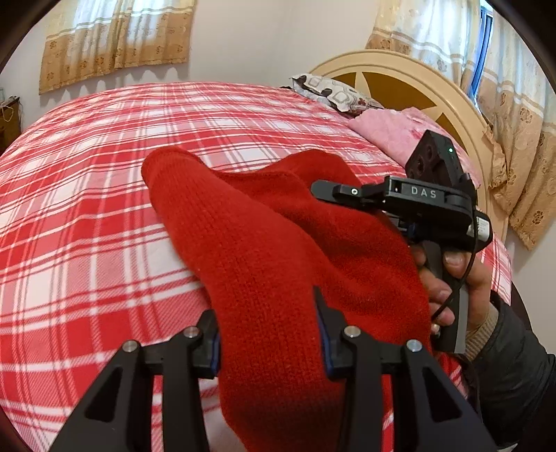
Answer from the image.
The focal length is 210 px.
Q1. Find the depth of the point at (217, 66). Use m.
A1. Roughly 1.427 m.

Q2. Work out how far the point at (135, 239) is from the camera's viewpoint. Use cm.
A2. Roughly 18.3 cm.

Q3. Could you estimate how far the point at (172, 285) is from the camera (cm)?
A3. Roughly 16.4 cm.

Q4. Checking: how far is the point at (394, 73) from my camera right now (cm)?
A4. Roughly 77.0 cm.

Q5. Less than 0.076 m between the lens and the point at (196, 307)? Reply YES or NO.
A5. NO.

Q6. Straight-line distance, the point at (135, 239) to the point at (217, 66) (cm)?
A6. Roughly 202.2 cm.

